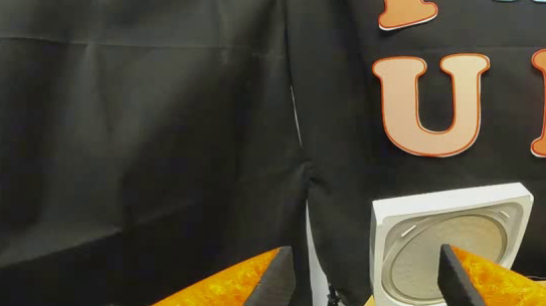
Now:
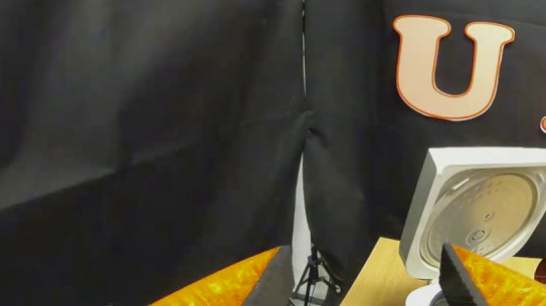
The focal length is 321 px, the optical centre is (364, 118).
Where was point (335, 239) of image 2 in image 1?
[349, 276]
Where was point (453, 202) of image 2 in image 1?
[405, 248]
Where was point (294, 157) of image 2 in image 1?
[297, 205]
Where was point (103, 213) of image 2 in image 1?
[117, 264]
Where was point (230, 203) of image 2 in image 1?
[239, 252]
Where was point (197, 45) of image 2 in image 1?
[184, 113]
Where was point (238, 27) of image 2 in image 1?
[223, 91]
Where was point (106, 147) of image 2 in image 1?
[113, 209]
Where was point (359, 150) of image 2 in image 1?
[361, 194]
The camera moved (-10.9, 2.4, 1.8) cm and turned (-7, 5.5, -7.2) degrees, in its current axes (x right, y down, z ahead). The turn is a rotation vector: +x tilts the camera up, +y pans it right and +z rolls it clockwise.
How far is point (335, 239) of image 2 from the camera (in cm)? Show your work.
Match in image 1: (349, 276)
Lens distortion: too large to triangulate
Depth ≈ 104.1 cm
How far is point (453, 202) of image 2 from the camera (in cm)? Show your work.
Match in image 1: (405, 248)
Lens distortion: too large to triangulate
Depth ≈ 33.6 cm
